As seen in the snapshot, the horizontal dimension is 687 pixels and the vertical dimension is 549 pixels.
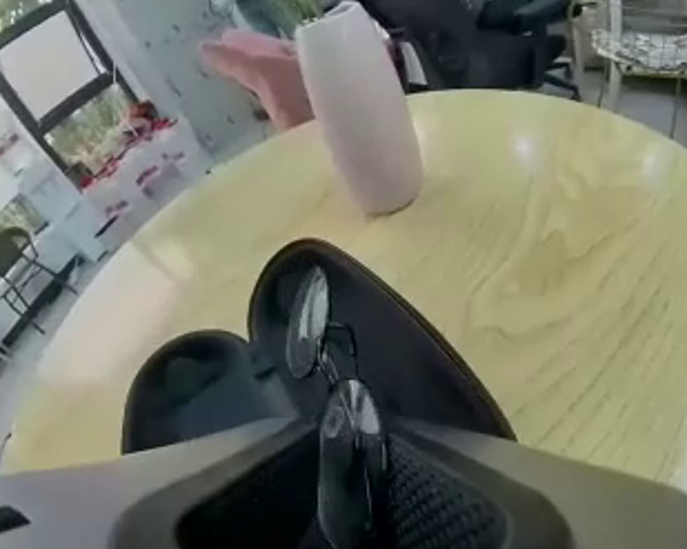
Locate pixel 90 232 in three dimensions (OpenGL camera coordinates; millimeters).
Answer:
(-1912, 298, -2175)

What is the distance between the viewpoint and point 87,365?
249mm

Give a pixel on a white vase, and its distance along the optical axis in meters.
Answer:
(363, 107), 0.174 meters

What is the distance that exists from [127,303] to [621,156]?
0.417 metres

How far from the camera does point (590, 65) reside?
1506 millimetres

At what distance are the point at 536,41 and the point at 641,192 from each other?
42.13 inches

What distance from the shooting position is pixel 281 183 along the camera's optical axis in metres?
0.318

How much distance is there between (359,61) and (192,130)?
2.846 metres

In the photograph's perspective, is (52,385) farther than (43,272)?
No

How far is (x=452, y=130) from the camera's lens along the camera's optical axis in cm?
26.5

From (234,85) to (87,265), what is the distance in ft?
6.540

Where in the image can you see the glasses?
[307, 327]

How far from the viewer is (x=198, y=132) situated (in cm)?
256.1

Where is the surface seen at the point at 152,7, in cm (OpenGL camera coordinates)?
(-146.4, 201.7, -192.1)

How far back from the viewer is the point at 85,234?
215.9cm

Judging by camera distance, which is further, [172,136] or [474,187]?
[172,136]

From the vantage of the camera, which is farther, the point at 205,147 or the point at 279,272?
the point at 205,147

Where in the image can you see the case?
(407, 352)

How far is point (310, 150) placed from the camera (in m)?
0.343

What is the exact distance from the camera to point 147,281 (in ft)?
0.983
